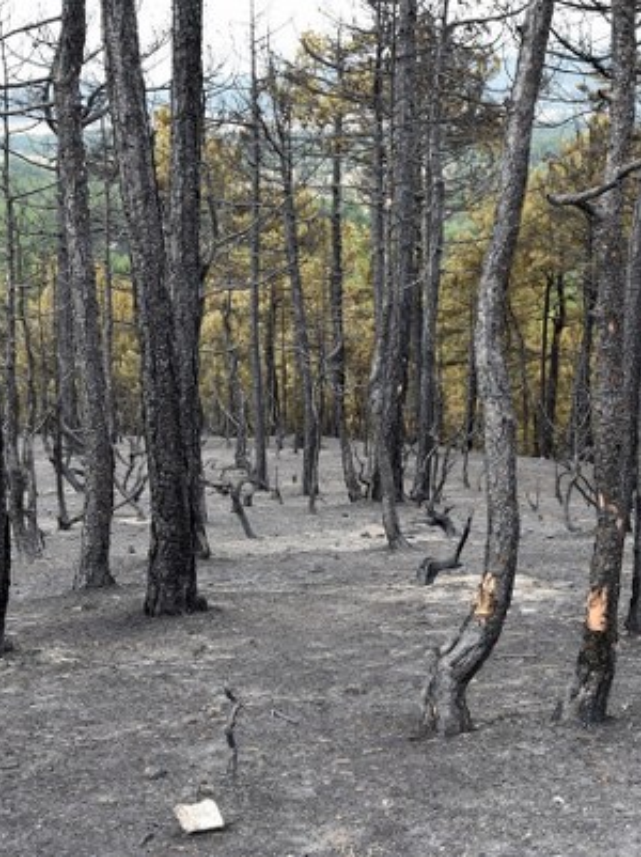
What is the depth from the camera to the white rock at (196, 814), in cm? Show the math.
Edge pixels: (176, 822), (222, 812)
Actual size across the line of sight ≈ 22.9 cm
Size in the image = √((222 − 176)² + (822 − 812)²) = 47 px
Focal length ≈ 940 px
Depth = focal length × actual size / size in the image = 940 × 22.9 / 47 = 458.0 cm
